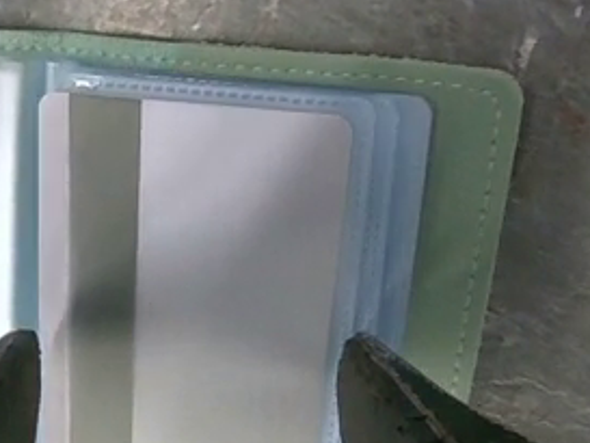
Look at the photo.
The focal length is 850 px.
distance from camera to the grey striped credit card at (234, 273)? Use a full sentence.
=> The z-distance from the camera to the grey striped credit card at (234, 273) is 15.9cm.
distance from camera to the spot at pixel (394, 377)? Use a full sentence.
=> The z-distance from the camera to the spot at pixel (394, 377) is 12.0cm.
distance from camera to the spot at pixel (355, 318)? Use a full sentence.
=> The z-distance from the camera to the spot at pixel (355, 318) is 16.0cm.
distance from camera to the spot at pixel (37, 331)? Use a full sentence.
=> The z-distance from the camera to the spot at pixel (37, 331) is 16.7cm.
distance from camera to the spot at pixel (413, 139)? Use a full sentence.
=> The z-distance from the camera to the spot at pixel (413, 139) is 15.0cm.
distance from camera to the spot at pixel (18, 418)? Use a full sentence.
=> The z-distance from the camera to the spot at pixel (18, 418) is 12.6cm.
